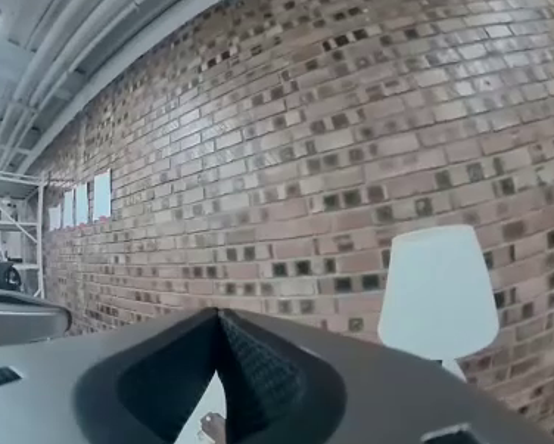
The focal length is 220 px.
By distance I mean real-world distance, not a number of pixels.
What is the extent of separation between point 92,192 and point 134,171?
464 mm

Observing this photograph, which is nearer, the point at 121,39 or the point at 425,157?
the point at 425,157

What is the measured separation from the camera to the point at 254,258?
0.731 meters

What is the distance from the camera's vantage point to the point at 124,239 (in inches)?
36.99

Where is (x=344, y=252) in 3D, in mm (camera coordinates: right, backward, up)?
(191, -648, -88)

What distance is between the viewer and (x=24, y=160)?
6.261 feet

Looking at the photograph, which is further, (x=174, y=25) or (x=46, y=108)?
(x=46, y=108)

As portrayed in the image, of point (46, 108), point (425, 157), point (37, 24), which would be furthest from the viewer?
point (46, 108)

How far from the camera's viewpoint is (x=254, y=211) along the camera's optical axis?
2.406ft

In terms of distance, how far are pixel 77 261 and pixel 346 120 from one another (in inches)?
67.33

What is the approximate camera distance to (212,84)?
790 millimetres

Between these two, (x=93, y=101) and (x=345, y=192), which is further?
(x=93, y=101)

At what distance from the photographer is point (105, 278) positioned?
0.993 metres

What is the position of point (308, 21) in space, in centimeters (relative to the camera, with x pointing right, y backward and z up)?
(16.6, -66.3, 74.1)

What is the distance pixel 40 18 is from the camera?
2.039 feet

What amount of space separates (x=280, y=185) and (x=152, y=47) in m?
1.180

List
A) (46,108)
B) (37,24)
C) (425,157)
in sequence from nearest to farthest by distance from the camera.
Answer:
(425,157)
(37,24)
(46,108)

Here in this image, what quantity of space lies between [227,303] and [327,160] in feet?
1.886

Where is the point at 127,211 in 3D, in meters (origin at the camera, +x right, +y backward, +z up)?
(-0.733, -0.939, 0.034)

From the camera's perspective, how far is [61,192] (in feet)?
4.105

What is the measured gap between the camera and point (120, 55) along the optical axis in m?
1.049

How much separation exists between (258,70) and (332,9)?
1.242 feet

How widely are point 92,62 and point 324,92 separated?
6.269 feet
